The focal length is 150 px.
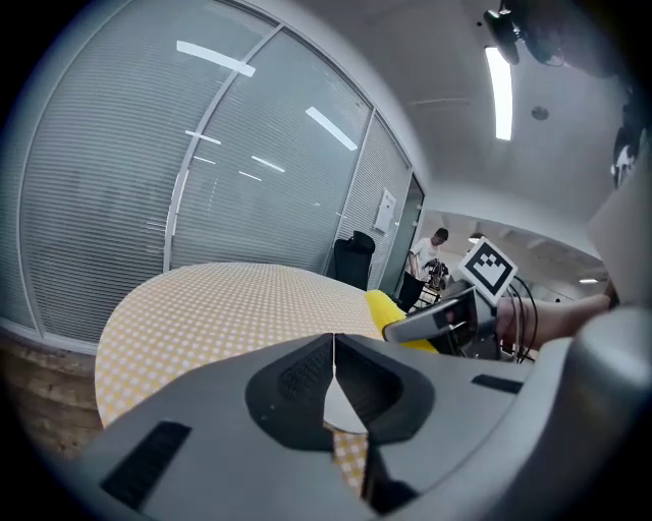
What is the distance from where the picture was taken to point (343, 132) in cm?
100.6

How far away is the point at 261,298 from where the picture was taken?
452 mm

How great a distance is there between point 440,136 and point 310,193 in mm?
3305

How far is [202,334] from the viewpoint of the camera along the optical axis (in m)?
0.230

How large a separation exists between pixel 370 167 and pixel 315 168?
0.658 m

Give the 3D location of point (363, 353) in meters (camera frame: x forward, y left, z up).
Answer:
(0.074, -0.019, -0.050)

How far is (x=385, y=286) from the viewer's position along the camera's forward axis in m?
2.496

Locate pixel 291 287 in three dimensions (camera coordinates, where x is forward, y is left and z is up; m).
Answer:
(0.622, 0.147, -0.115)

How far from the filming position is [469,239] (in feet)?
8.403

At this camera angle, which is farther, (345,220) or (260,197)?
(345,220)

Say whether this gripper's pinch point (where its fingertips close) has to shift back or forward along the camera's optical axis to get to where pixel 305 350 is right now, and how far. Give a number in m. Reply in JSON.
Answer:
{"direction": "back", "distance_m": 0.031}

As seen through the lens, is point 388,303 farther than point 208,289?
No

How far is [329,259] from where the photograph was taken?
1309 millimetres

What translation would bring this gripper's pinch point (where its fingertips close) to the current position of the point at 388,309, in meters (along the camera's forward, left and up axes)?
(0.091, -0.077, -0.017)

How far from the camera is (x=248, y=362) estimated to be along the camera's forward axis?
0.068 m

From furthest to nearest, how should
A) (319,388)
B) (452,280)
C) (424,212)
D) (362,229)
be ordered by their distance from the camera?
(424,212), (362,229), (452,280), (319,388)

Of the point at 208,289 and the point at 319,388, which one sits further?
the point at 208,289

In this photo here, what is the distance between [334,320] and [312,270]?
0.780 meters

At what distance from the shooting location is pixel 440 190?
239.8 cm

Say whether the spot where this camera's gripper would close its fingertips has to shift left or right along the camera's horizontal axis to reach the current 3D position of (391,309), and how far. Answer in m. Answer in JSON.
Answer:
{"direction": "right", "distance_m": 0.082}

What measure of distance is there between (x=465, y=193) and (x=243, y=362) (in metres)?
3.466

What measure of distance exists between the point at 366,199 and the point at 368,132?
2.108 feet

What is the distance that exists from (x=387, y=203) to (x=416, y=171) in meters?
0.968

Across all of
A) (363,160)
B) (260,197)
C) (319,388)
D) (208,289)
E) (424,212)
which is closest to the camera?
(319,388)

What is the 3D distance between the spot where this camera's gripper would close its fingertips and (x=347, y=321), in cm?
39.7

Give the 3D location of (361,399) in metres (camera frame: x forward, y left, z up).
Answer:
(0.072, -0.020, -0.083)

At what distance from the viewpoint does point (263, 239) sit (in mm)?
887
